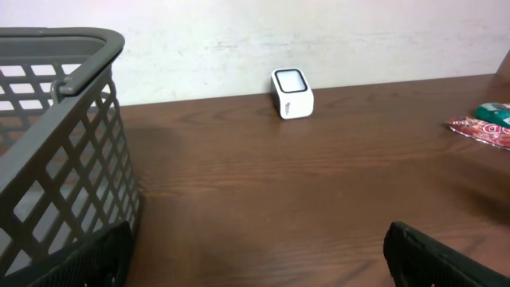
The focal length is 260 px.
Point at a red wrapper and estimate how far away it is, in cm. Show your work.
Location: (486, 131)
Edge pixels: (476, 139), (482, 120)
Apparent size = sqrt((482 - 476)**2 + (139 - 120)**2) = 20 px
True size ~ 4.6 cm
Distance = focal length * true size / apparent size = 260 * 4.6 / 20 = 59.8 cm
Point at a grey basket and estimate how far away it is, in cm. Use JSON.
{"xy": [69, 194], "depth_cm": 20.7}
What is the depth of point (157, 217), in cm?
42.9
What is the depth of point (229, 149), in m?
0.564
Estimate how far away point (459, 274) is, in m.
0.060
